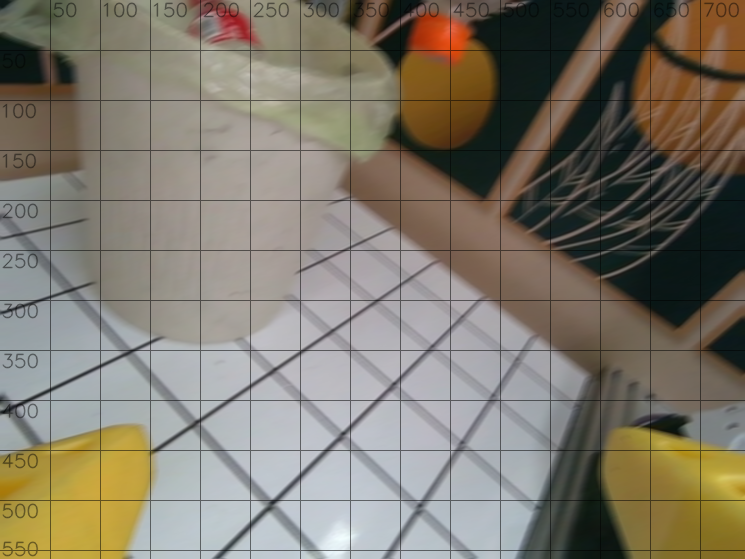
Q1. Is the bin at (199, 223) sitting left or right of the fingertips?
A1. left

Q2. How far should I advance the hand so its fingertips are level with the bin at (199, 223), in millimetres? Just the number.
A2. 282

